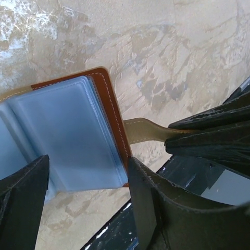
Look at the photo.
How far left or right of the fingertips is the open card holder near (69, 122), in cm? Should be 1.2 centimeters left.
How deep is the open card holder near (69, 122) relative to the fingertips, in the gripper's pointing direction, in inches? It's 0.6 inches.
